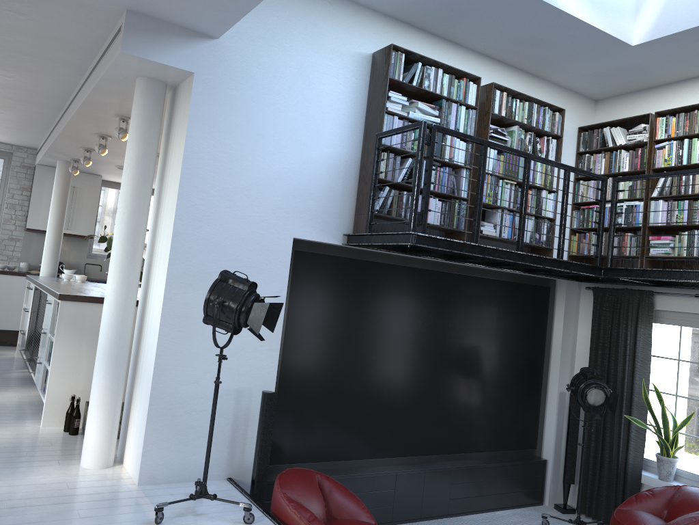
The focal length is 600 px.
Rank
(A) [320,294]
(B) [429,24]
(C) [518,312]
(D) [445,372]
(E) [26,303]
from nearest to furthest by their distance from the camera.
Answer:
(A) [320,294]
(B) [429,24]
(D) [445,372]
(C) [518,312]
(E) [26,303]

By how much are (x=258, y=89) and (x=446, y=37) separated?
204 cm

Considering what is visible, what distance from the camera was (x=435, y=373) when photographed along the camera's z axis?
5.84 metres

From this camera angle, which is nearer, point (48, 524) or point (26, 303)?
point (48, 524)

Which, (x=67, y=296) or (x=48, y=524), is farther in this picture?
(x=67, y=296)

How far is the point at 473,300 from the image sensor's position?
610cm

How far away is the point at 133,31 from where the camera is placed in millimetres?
4276

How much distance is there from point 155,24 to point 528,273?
4.20 metres

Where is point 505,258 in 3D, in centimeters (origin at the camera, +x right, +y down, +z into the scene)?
(126, 17, 490)

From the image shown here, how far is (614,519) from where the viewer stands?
518cm

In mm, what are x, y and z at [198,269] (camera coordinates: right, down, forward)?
(-1126, 234, 4504)

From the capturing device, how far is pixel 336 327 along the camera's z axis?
5.26 meters

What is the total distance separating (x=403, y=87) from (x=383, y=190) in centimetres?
95

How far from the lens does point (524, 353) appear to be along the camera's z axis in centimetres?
648

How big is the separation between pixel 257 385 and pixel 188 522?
47.1 inches

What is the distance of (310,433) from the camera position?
5.11m

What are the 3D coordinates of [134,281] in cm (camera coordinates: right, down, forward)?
(-166, 34, 468)

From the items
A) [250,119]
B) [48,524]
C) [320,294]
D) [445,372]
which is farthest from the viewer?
[445,372]

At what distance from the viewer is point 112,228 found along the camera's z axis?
11185mm

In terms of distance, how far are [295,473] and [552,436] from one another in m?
3.41

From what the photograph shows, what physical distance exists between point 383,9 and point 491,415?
4.09 meters

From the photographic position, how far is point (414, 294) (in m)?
5.71

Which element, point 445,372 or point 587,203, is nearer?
point 445,372
